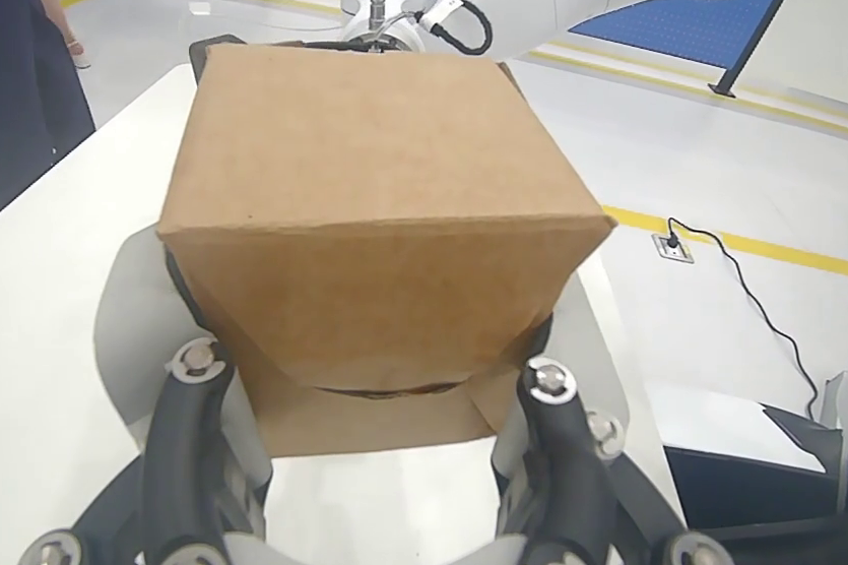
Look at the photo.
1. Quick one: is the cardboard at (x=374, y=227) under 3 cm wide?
no
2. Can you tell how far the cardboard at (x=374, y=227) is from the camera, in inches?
about 3 in
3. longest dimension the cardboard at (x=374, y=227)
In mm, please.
about 102 mm
